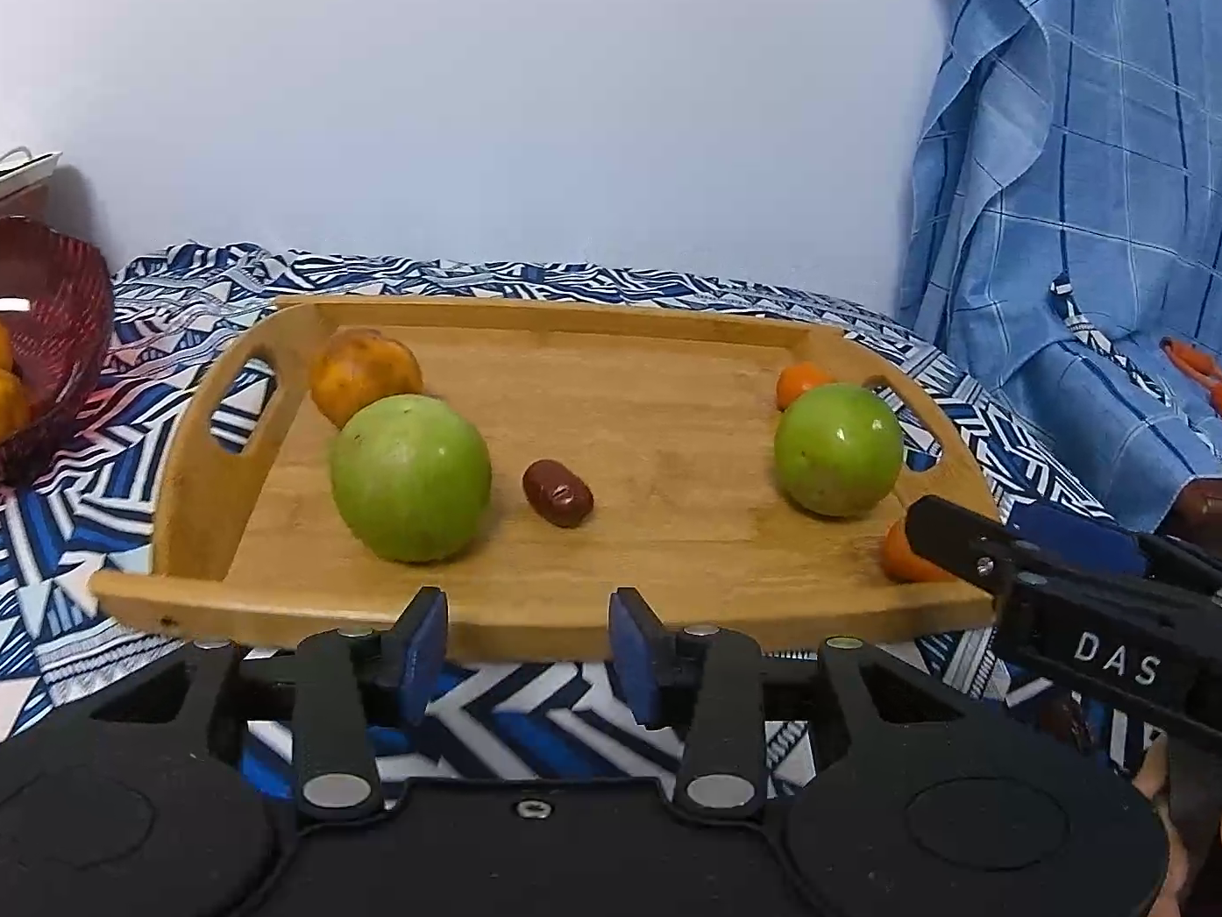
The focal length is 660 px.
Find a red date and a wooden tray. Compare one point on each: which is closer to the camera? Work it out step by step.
Red date: at (557, 492), depth: about 25.2 cm
Wooden tray: at (623, 415), depth: about 33.1 cm
Compare the depths: 25.2 < 33.1
Answer: red date
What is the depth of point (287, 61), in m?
0.52
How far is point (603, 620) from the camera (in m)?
0.20
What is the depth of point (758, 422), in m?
0.34
